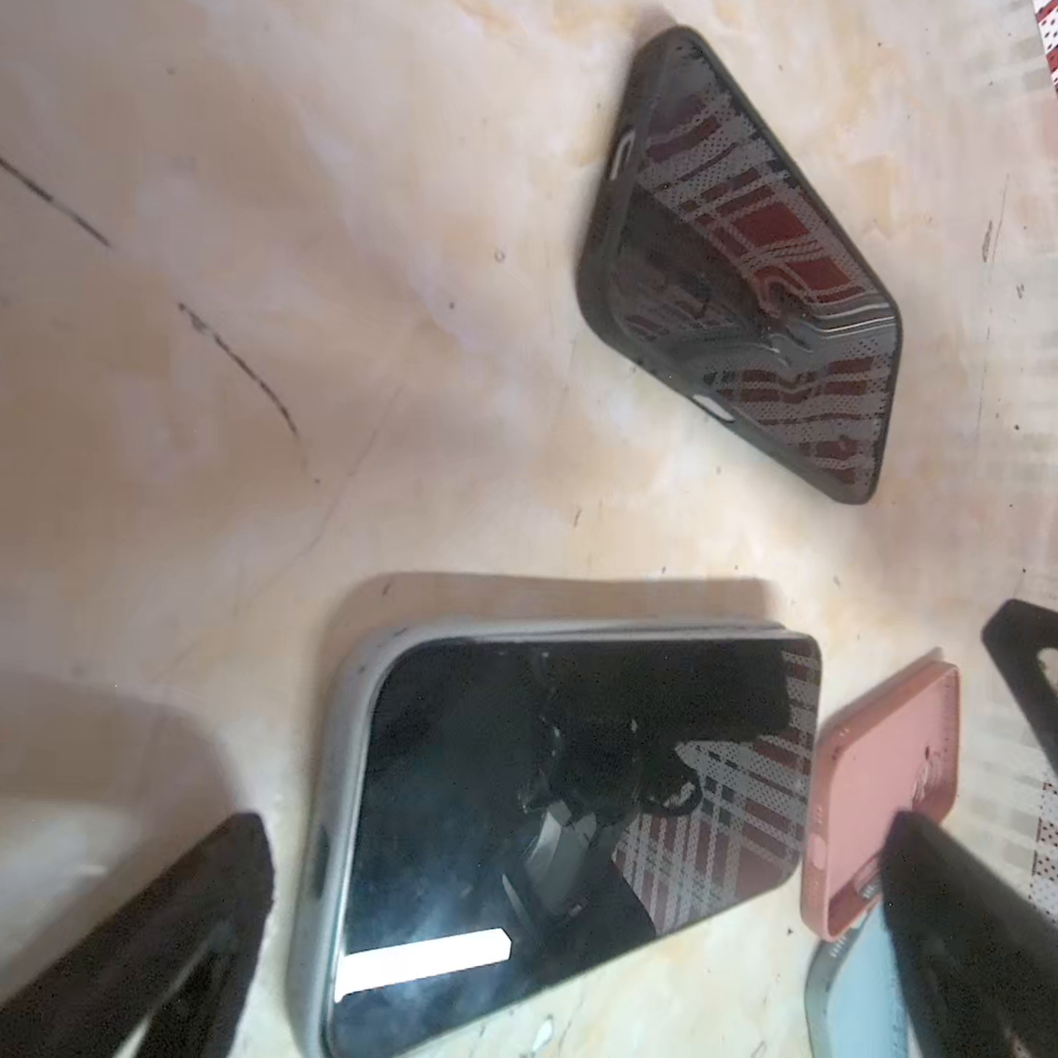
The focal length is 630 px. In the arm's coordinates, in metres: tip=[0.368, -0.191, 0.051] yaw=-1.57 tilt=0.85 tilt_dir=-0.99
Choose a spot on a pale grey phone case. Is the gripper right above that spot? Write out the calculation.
Pale grey phone case: at (336, 813)
Going straight down, the gripper lands at: (460, 786)
Error right in the image: about -0.021 m
Error up in the image: about 0.002 m
Image right, in the arm's axes = (cos(yaw), sin(yaw)) = (cos(-1.57), sin(-1.57)) = (0.001, -1.000)
Image up, in the arm's axes = (-sin(yaw), cos(yaw)) = (1.000, 0.001)
Move = error right * image right + error up * image up = -0.021 * (0.001, -1.000) + 0.002 * (1.000, 0.001) = (0.002, 0.021) m
New position = tip + move = (0.368, -0.191) + (0.002, 0.021) = (0.370, -0.170) m
Distance to move = sqrt(0.002^2 + 0.021^2) = 0.021 m
Lined up (within 0.02 m)? 0.021 >= 0.02, so no
